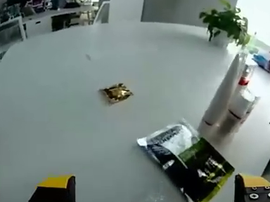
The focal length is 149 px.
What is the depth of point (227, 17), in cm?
74.6
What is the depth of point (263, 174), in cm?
24.0
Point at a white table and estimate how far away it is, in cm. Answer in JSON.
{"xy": [43, 103], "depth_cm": 29.0}
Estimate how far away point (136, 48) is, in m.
0.597
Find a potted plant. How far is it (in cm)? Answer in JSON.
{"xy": [225, 20], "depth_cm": 76.1}
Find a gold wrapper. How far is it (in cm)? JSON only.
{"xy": [115, 92], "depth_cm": 35.3}
